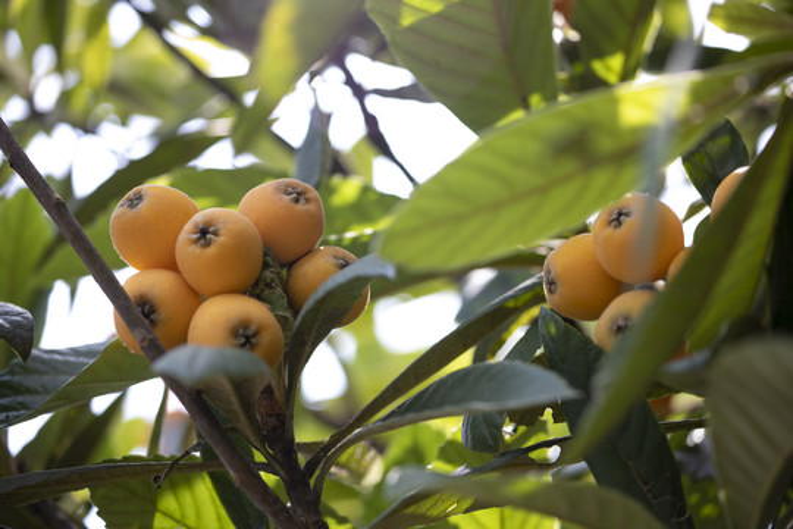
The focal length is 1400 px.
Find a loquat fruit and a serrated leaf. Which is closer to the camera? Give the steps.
Loquat fruit: pixel (238, 326), depth ~ 55.4 cm
Serrated leaf: pixel (442, 356), depth ~ 63.4 cm
Depths: 55.4 < 63.4
Closer: loquat fruit
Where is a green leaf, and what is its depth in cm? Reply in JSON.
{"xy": [467, 400], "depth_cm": 52.7}
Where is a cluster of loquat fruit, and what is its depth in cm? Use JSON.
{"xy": [222, 263], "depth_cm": 57.2}
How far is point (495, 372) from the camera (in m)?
0.53
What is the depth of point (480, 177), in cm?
48.6
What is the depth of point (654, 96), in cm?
46.8
